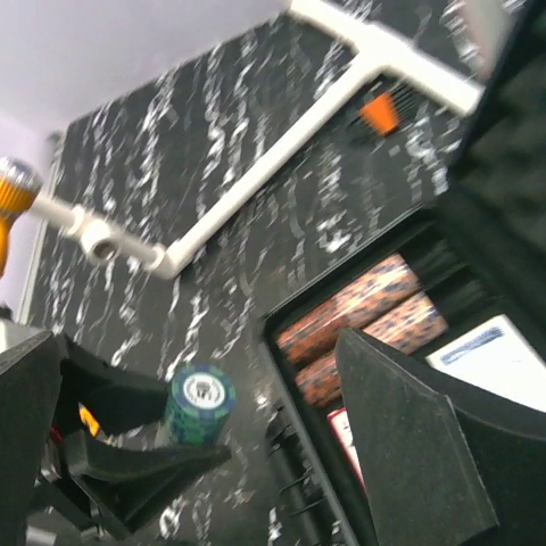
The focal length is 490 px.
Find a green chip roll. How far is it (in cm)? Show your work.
Location: (199, 406)
Opposite edges: (189, 443), (209, 365)
Span in pixels = sqrt((209 - 189)^2 + (443 - 365)^2) = 81 px
Physical span: about 4.9 cm
Distance from the camera = focal length * physical span / span in pixels = 490 * 4.9 / 81 = 29.6 cm
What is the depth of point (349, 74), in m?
0.563
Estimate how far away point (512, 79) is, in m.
0.341
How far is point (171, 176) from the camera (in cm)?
74.4
